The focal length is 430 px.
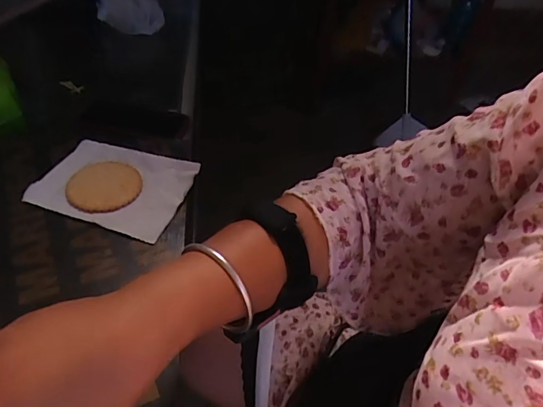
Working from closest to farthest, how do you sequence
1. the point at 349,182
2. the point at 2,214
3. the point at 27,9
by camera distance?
the point at 349,182, the point at 2,214, the point at 27,9

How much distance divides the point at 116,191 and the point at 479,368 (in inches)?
14.24

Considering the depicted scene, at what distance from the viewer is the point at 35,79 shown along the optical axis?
42.19 inches

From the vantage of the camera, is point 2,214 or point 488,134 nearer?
point 488,134

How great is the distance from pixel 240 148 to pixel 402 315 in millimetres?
1508

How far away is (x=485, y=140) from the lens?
258 millimetres

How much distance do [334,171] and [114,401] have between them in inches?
8.83

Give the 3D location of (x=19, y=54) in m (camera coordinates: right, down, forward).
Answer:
(-0.608, -0.359, 0.998)

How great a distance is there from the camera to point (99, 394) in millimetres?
210

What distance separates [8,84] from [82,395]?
1.769 ft

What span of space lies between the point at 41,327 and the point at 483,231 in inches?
10.65

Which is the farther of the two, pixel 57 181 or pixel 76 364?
pixel 57 181

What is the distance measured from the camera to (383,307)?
37.8cm

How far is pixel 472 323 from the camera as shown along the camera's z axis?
227 millimetres

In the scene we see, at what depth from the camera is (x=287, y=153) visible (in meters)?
1.89

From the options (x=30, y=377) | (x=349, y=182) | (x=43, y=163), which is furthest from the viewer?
(x=43, y=163)

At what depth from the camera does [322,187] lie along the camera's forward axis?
324 millimetres

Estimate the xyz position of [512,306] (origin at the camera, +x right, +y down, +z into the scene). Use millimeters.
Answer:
(116, 50, 211)

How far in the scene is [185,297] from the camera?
24.3 cm

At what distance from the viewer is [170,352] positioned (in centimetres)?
22.8

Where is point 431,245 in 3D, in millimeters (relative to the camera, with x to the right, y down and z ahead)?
(115, 31, 314)

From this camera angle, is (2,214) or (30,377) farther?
(2,214)

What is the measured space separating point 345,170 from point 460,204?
0.09 m
